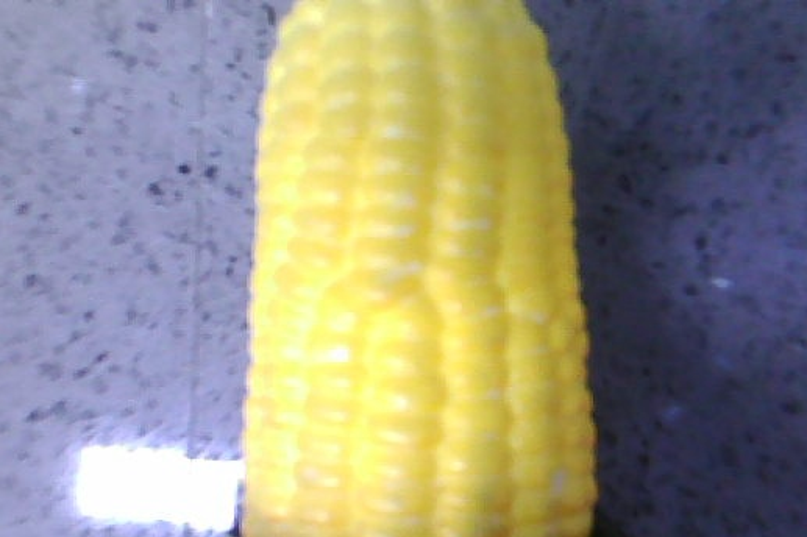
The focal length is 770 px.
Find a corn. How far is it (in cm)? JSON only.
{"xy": [420, 436], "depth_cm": 8.1}
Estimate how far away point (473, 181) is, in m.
0.084
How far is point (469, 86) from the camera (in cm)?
8.5
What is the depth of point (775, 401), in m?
0.135
